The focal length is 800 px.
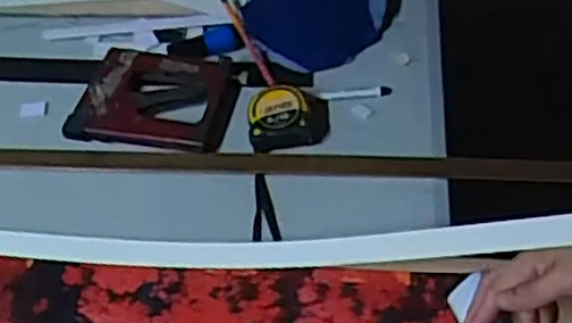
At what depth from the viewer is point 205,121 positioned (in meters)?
0.885

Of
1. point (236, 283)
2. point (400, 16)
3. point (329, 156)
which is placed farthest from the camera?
point (400, 16)

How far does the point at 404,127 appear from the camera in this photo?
878 millimetres

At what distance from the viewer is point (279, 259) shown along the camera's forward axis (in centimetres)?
75.4

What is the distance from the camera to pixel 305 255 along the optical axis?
743mm

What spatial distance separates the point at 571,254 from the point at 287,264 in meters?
0.251

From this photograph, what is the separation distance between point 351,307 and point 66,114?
0.389 metres

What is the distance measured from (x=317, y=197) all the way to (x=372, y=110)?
0.407 ft

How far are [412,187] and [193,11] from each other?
349mm

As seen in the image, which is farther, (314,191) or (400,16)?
(400,16)

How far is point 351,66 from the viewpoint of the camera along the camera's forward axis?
0.921 m

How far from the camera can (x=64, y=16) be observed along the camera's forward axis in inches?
39.31

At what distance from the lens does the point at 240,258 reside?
30.35 inches

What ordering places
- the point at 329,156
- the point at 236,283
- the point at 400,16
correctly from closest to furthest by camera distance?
the point at 236,283, the point at 329,156, the point at 400,16

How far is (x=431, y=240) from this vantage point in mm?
692

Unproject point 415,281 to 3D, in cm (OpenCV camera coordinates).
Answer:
(12.1, 11.1, 76.0)

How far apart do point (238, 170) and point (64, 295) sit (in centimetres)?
21.4

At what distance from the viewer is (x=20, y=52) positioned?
97.5cm

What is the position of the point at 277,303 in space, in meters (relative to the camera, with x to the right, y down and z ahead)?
(-0.008, 0.131, 0.761)

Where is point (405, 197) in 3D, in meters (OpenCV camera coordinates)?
(0.122, 0.036, 0.826)

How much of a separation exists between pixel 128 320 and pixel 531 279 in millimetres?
366

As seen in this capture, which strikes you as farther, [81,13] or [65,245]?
[81,13]
